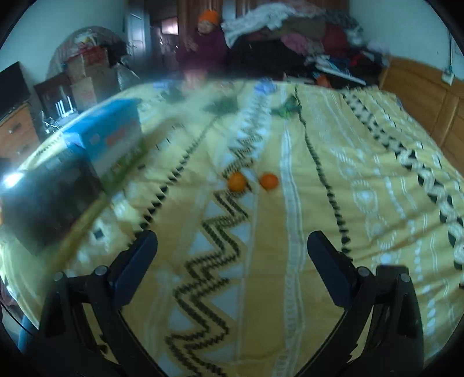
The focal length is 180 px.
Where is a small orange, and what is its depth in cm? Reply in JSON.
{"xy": [269, 181], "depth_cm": 31.5}
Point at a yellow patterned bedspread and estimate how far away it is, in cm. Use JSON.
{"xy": [232, 276], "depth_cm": 20.5}
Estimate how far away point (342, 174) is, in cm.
35.0
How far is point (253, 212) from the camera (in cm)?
28.7
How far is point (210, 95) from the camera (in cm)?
75.6
